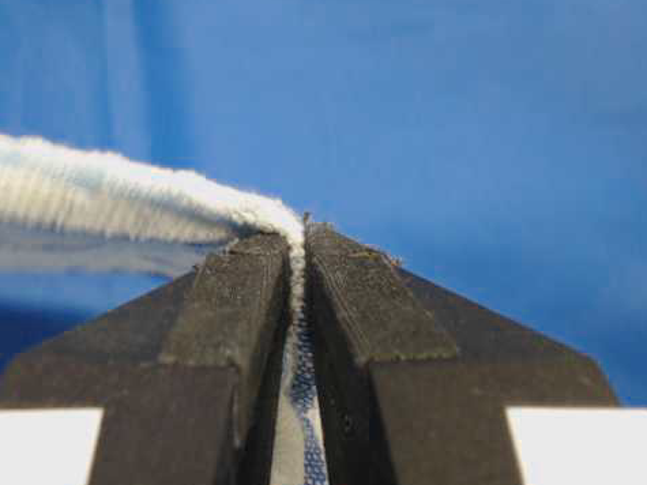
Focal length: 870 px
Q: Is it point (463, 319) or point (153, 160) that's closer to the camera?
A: Point (463, 319)
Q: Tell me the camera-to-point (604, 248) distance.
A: Around 32.5 centimetres
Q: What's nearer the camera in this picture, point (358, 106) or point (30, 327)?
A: Point (30, 327)
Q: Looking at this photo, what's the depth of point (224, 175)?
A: Around 31.0 centimetres
